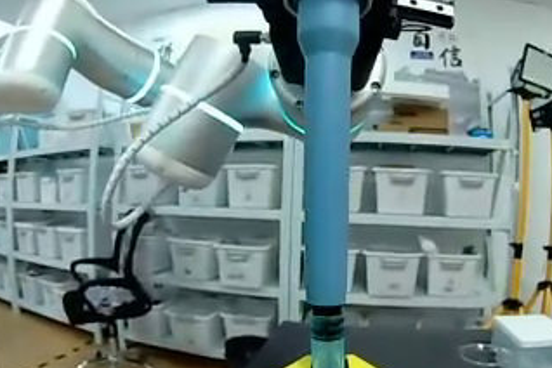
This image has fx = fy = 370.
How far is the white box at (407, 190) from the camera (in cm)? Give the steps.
Real size ≈ 24.8 cm
Edge pixels: (377, 190), (426, 190)
Apparent size = 426 - 377 = 49 px
Distance = focal length * real size / apparent size = 370 * 24.8 / 49 = 187.3 cm
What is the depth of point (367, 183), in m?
1.925
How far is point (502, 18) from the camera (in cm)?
217.3
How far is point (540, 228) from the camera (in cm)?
214.8
